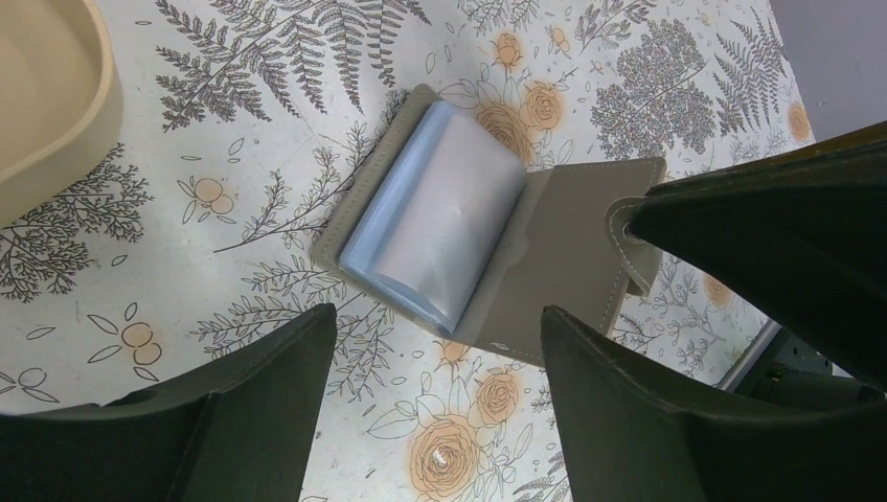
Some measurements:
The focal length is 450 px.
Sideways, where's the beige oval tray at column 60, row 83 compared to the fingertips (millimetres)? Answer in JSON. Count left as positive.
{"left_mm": 137}
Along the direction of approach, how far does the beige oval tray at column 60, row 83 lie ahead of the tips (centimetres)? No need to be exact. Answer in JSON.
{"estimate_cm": 7}
